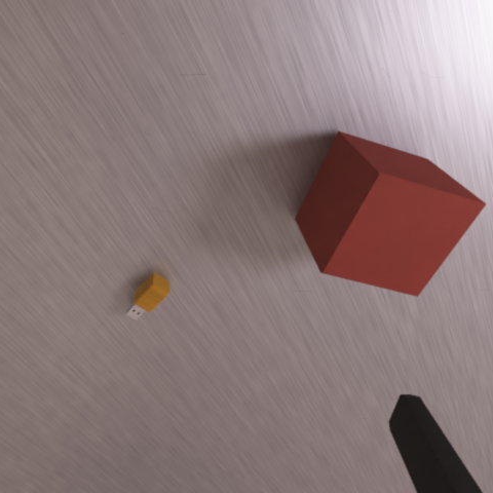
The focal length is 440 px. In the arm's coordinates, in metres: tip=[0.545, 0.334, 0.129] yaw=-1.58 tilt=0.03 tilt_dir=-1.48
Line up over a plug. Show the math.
Plug: pixel (149, 296)
Going straight down, the gripper lands at: (173, 146)
Error right in the picture ≈ -0.015 m
Error up in the picture ≈ -0.091 m
Picture right, in the arm's axes = (cos(yaw), sin(yaw)) = (cos(-1.58), sin(-1.58)) = (-0.009, -1.000)
Picture up, in the arm's axes = (-sin(yaw), cos(yaw)) = (1.000, -0.009)
Move = error right × picture right + error up × picture up = -0.015 × (-0.009, -1.000) + (-0.091) × (1.000, -0.009) = (-0.091, 0.016) m
New position = tip + move = (0.545, 0.334) + (-0.091, 0.016) = (0.454, 0.350) m
Length of the move = √((-0.091)² + 0.016²) = 0.092 m
Lined up before the move (within 0.02 m)? 0.092 ≥ 0.02, so no
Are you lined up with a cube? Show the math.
Cube: pixel (383, 215)
Going straight down, the gripper lands at: (173, 146)
Error right in the picture ≈ 0.092 m
Error up in the picture ≈ -0.011 m
Picture right, in the arm's axes = (cos(yaw), sin(yaw)) = (cos(-1.58), sin(-1.58)) = (-0.009, -1.000)
Picture up, in the arm's axes = (-sin(yaw), cos(yaw)) = (1.000, -0.009)
Move = error right × picture right + error up × picture up = 0.092 × (-0.009, -1.000) + (-0.011) × (1.000, -0.009) = (-0.012, -0.092) m
New position = tip + move = (0.545, 0.334) + (-0.012, -0.092) = (0.533, 0.242) m
Length of the move = √((-0.012)² + (-0.092)²) = 0.093 m
Lined up (within 0.02 m)? 0.093 ≥ 0.02, so no
